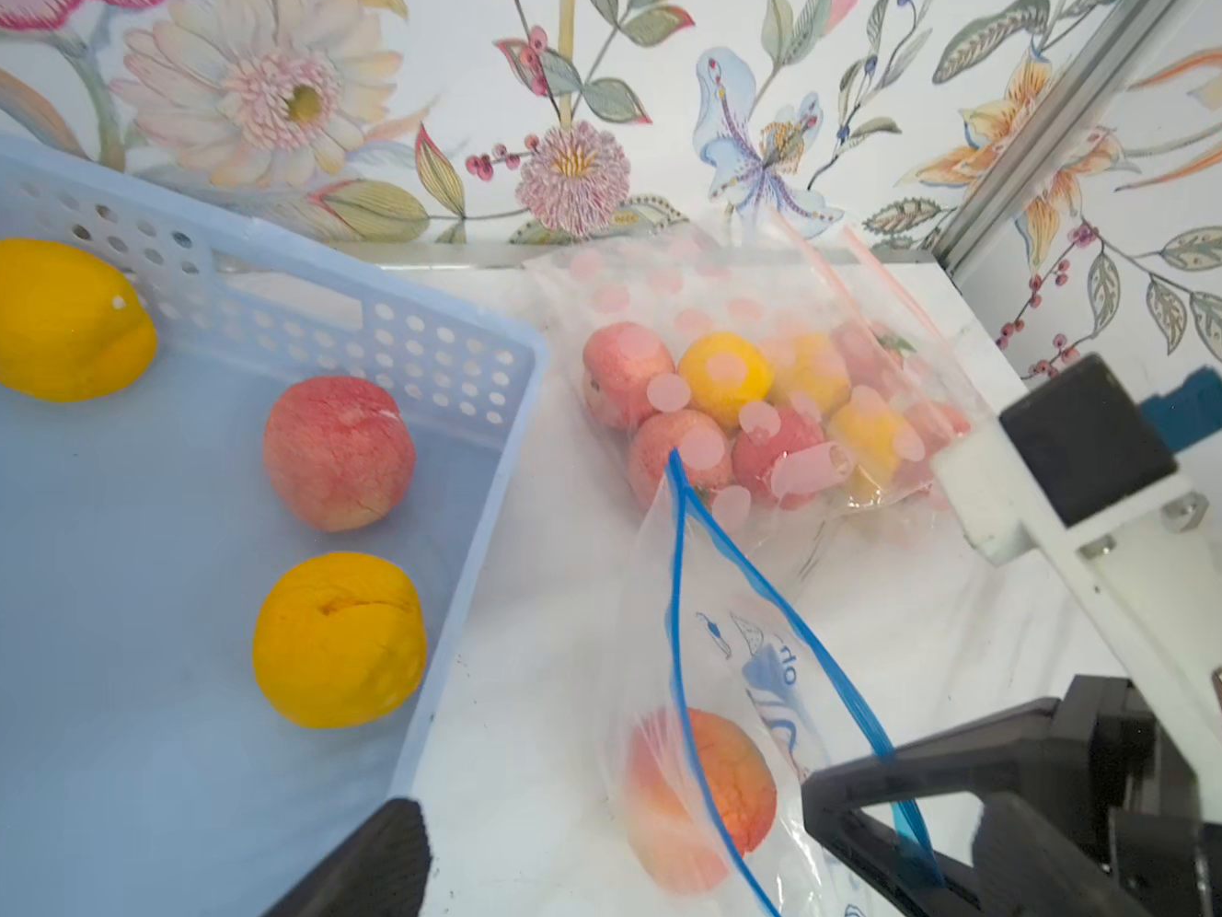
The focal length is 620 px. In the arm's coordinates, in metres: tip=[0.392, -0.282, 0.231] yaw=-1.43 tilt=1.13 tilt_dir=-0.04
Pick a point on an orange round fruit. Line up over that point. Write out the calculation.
Orange round fruit: at (340, 638)
Spot straight below the gripper: (518, 913)
Offset right in the picture ≈ -0.088 m
Offset up in the picture ≈ 0.079 m
Picture right, in the arm's axes = (cos(yaw), sin(yaw)) = (cos(-1.43), sin(-1.43)) = (0.140, -0.990)
Picture up, in the arm's axes = (-sin(yaw), cos(yaw)) = (0.990, 0.140)
Move = offset right × picture right + offset up × picture up = -0.088 × (0.140, -0.990) + 0.079 × (0.990, 0.140) = (0.066, 0.098) m
Target = tip + move = (0.392, -0.282) + (0.066, 0.098) = (0.458, -0.184) m
Length of the move = √(0.066² + 0.098²) = 0.118 m
Lined up before the move (within 0.02 m)? 0.118 ≥ 0.02, so no
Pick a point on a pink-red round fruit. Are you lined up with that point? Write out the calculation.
Pink-red round fruit: at (336, 454)
Spot straight below the gripper: (518, 913)
Offset right in the picture ≈ -0.113 m
Offset up in the picture ≈ 0.155 m
Picture right, in the arm's axes = (cos(yaw), sin(yaw)) = (cos(-1.43), sin(-1.43)) = (0.140, -0.990)
Picture up, in the arm's axes = (-sin(yaw), cos(yaw)) = (0.990, 0.140)
Move = offset right × picture right + offset up × picture up = -0.113 × (0.140, -0.990) + 0.155 × (0.990, 0.140) = (0.138, 0.134) m
Target = tip + move = (0.392, -0.282) + (0.138, 0.134) = (0.530, -0.148) m
Length of the move = √(0.138² + 0.134²) = 0.192 m
Lined up (within 0.02 m)? 0.192 ≥ 0.02, so no
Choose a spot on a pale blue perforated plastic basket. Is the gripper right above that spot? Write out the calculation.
Pale blue perforated plastic basket: at (402, 348)
Spot straight below the gripper: (518, 913)
Offset right in the picture ≈ -0.104 m
Offset up in the picture ≈ 0.226 m
Picture right, in the arm's axes = (cos(yaw), sin(yaw)) = (cos(-1.43), sin(-1.43)) = (0.140, -0.990)
Picture up, in the arm's axes = (-sin(yaw), cos(yaw)) = (0.990, 0.140)
Move = offset right × picture right + offset up × picture up = -0.104 × (0.140, -0.990) + 0.226 × (0.990, 0.140) = (0.209, 0.135) m
Target = tip + move = (0.392, -0.282) + (0.209, 0.135) = (0.601, -0.147) m
Length of the move = √(0.209² + 0.135²) = 0.249 m
Lined up (within 0.02 m)? 0.249 ≥ 0.02, so no
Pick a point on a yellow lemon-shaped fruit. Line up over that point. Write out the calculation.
Yellow lemon-shaped fruit: at (51, 317)
Spot straight below the gripper: (518, 913)
Offset right in the picture ≈ -0.229 m
Offset up in the picture ≈ 0.186 m
Picture right, in the arm's axes = (cos(yaw), sin(yaw)) = (cos(-1.43), sin(-1.43)) = (0.140, -0.990)
Picture up, in the arm's axes = (-sin(yaw), cos(yaw)) = (0.990, 0.140)
Move = offset right × picture right + offset up × picture up = -0.229 × (0.140, -0.990) + 0.186 × (0.990, 0.140) = (0.152, 0.253) m
Target = tip + move = (0.392, -0.282) + (0.152, 0.253) = (0.544, -0.029) m
Length of the move = √(0.152² + 0.253²) = 0.295 m
Lined up before the move (within 0.02 m)? 0.295 ≥ 0.02, so no
